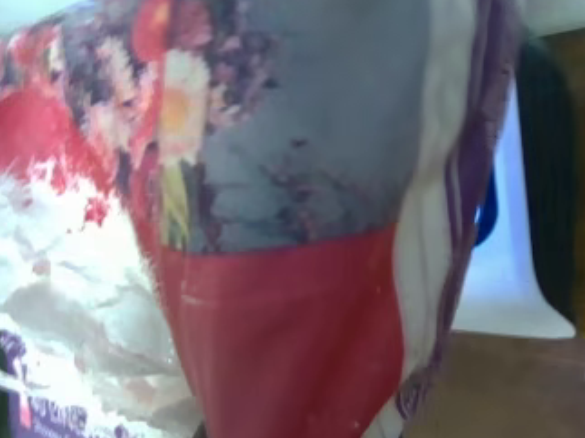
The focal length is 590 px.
Tell me the distance from the camera to pixel [582, 127]. [cm] Answer in a sentence. The distance between the lens and pixel [582, 127] is 25.1 cm.
Find the depth of pixel [272, 435]. [cm] Answer in a sentence. Pixel [272, 435] is at a depth of 6.4 cm.
From the camera, how far is pixel [509, 243] (cm)? Answer in a sentence. In camera coordinates, pixel [509, 243] has a depth of 19.4 cm.
Estimate depth: pixel [468, 366]. [cm] Answer in a sentence. The z-distance from the camera to pixel [468, 366] is 26.2 cm.
What distance separates pixel [509, 243] from pixel [582, 127] (cm)? Answer in a sentence. As the crow flies, pixel [509, 243] to pixel [582, 127] is 9.2 cm.
